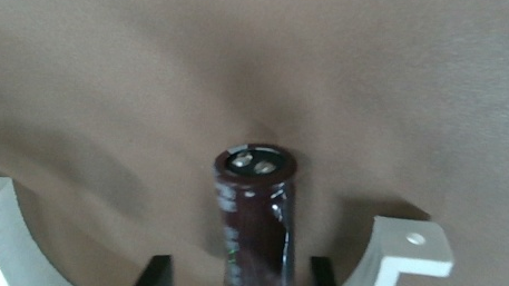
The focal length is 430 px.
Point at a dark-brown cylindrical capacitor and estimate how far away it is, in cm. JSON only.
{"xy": [254, 175], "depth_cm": 14.8}
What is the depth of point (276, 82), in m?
0.15
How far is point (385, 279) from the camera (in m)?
0.16
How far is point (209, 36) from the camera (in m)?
0.15
